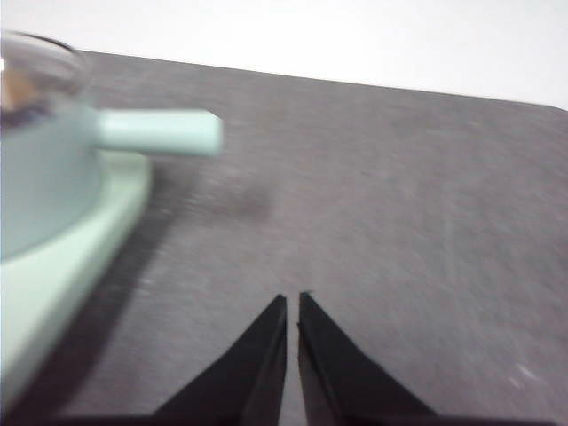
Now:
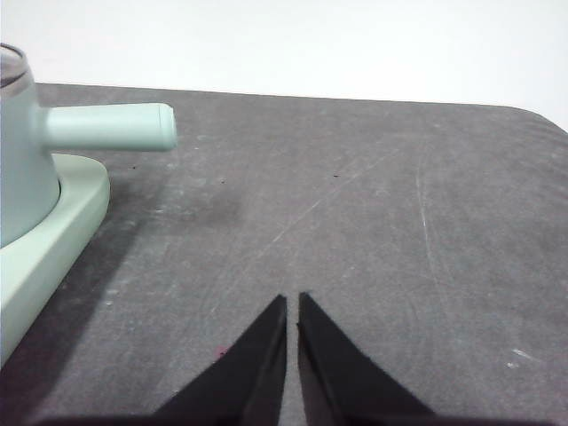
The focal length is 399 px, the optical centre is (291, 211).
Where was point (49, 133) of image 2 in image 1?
[101, 136]
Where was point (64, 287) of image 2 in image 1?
[106, 271]
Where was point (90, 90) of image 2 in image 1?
[130, 65]
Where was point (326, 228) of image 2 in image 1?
[350, 230]
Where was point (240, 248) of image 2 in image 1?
[266, 245]
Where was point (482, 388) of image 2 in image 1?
[483, 404]
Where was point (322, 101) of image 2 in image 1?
[357, 88]
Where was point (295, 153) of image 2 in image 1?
[326, 146]
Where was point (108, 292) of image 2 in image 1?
[144, 281]
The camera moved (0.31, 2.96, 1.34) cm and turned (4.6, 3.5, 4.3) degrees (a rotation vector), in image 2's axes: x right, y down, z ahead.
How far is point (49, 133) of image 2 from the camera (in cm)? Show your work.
Same point in image 1: (101, 136)
Lens distortion: small
With the camera's turn undone = (101, 136) rotated by (-4.6, -3.5, -4.3) degrees = (68, 182)
Disparity in y = 182 - 133 = 49 px
Pixels from centre = 182 - 211 = -29 px
Depth = (focal length * move down - pixels from centre * move ahead) / disparity = (399 * 2.96 - (-29) * 1.34) / 49 = (1181.04 - (-38.86)) / 49 = 1219.9 / 49 = 24.9 cm
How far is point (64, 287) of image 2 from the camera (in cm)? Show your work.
Same point in image 1: (106, 271)
Lens distortion: small
With the camera's turn undone = (106, 271) rotated by (-4.6, -3.5, -4.3) degrees = (79, 322)
Disparity in y = 322 - 287 = 35 px
Pixels from centre = 322 - 211 = 111 px
Depth = (focal length * move down - pixels from centre * move ahead) / disparity = (399 * 2.96 - 111 * 1.34) / 35 = (1181.04 - 148.74) / 35 = 1032.3 / 35 = 29.5 cm
